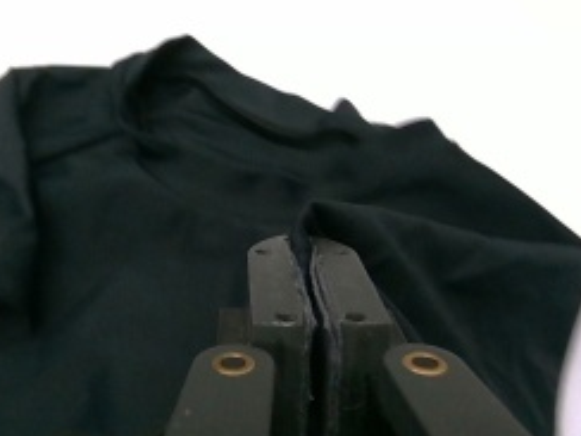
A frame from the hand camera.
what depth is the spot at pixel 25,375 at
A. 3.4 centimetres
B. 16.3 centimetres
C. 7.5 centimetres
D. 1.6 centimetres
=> B
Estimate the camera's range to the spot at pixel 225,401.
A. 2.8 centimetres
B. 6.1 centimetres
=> B
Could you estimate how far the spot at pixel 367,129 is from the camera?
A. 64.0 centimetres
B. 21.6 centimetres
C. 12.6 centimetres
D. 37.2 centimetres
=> B
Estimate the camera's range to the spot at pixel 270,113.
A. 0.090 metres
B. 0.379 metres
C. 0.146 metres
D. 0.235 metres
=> D
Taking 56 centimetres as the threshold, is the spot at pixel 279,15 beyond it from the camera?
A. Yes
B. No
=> B
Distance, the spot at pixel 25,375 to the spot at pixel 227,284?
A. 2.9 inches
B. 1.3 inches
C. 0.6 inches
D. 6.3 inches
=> A
